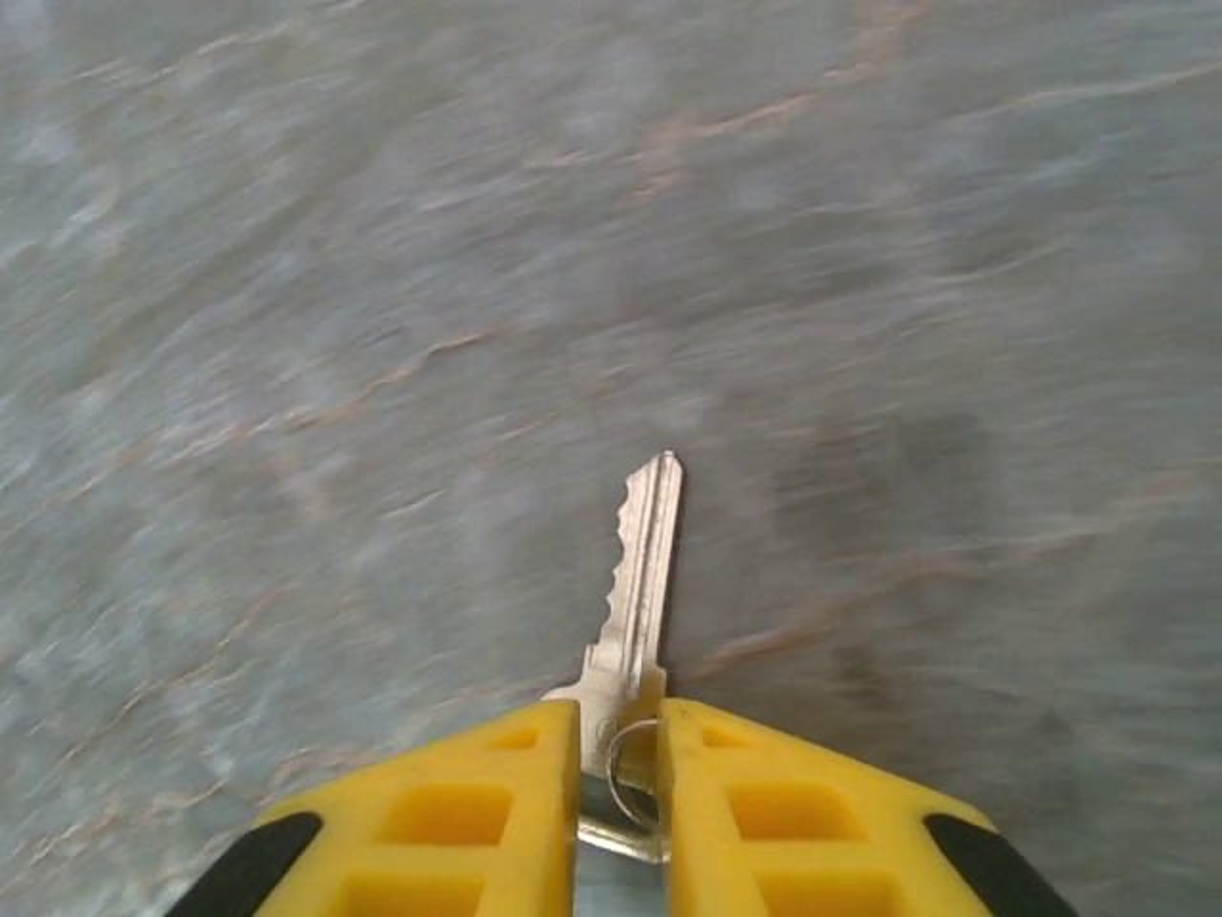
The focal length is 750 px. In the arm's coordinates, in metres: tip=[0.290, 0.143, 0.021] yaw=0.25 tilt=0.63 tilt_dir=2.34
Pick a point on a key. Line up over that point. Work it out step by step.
Key: at (640, 574)
Spot straight below the gripper: (638, 719)
Error right in the image ≈ 0.001 m
Error up in the image ≈ 0.019 m
Image right, in the arm's axes = (cos(yaw), sin(yaw)) = (cos(0.25), sin(0.25)) = (0.969, 0.247)
Image up, in the arm's axes = (-sin(yaw), cos(yaw)) = (-0.247, 0.969)
Move = error right × image right + error up × image up = 0.001 × (0.969, 0.247) + 0.019 × (-0.247, 0.969) = (-0.004, 0.019) m
New position = tip + move = (0.290, 0.143) + (-0.004, 0.019) = (0.286, 0.162) m
Distance to move = √((-0.004)² + 0.019²) = 0.019 m
Lined up before moving (within 0.02 m)? 0.019 < 0.02, so yes
